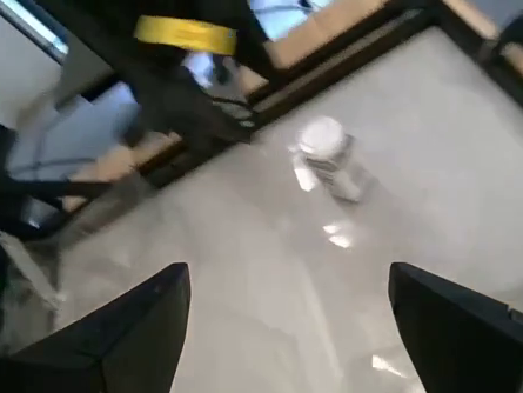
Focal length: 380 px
(1) distance left right from fingers to the white-lidded jar?
Solution: Right: 5.7 centimeters.
(2) Along the tool's pointing axis, how far past the tip is the white-lidded jar?
Solution: 28.2 centimeters.
